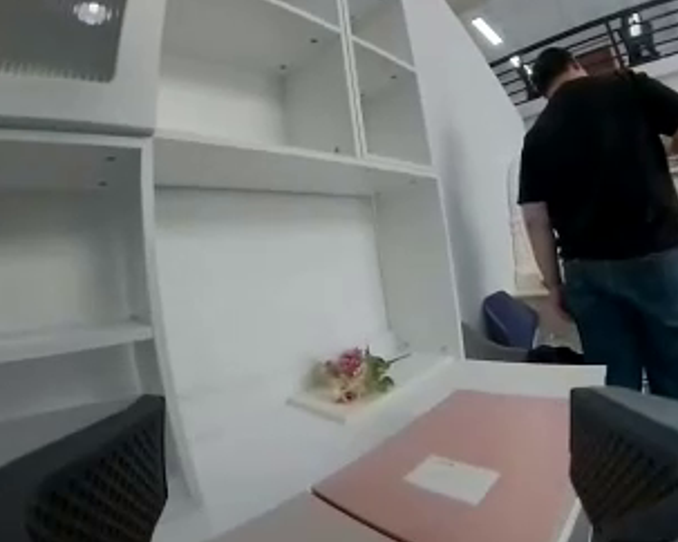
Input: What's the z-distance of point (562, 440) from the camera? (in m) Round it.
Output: Approximately 0.34 meters.
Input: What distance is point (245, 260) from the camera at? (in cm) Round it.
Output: Somewhere near 76 centimeters.
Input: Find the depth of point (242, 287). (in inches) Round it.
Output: That's 30 inches.
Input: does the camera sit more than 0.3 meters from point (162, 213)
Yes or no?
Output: yes
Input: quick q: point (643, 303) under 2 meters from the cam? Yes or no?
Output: yes
